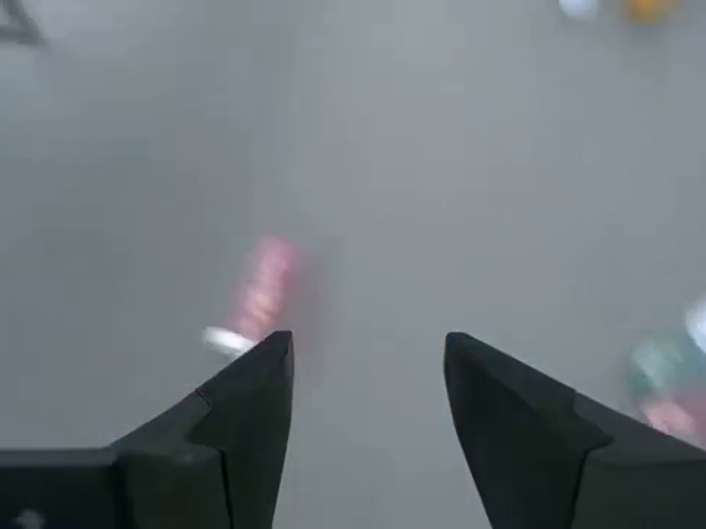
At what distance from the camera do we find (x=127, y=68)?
31.7cm

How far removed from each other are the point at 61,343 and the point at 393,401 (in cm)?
17.5

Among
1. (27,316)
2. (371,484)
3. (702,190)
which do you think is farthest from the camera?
(702,190)

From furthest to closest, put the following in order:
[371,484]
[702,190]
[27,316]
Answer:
[702,190]
[27,316]
[371,484]

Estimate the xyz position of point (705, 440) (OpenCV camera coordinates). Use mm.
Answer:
(162, 81, 226)

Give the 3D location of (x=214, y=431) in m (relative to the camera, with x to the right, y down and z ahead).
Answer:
(-0.018, 0.022, 0.061)

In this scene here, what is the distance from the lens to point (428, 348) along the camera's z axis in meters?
0.25

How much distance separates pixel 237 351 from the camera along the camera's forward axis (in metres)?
0.23

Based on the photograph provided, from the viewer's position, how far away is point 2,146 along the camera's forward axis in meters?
0.29

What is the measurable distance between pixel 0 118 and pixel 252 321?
22.4 cm

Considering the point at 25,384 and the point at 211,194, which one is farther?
the point at 211,194

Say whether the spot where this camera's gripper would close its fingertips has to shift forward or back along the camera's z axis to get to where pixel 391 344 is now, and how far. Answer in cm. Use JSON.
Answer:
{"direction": "forward", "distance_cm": 13.8}

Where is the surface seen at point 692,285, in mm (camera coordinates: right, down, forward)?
(185, 12, 268)

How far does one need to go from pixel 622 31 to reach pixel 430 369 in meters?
0.28

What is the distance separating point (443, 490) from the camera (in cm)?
22.1

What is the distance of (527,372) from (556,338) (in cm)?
18.5

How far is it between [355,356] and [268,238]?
8.2cm

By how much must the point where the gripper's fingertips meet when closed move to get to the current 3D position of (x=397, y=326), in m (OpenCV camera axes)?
(0.019, 0.013, 0.142)

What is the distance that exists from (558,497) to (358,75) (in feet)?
0.98

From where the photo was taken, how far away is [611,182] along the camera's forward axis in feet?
0.96

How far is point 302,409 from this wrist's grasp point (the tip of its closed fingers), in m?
0.14

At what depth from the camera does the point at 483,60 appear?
328mm

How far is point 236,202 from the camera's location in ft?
0.91

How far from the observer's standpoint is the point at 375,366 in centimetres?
24.3

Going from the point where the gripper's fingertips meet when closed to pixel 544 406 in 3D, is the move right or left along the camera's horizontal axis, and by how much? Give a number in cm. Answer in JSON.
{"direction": "right", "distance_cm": 2.4}

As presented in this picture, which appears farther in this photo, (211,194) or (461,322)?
(211,194)
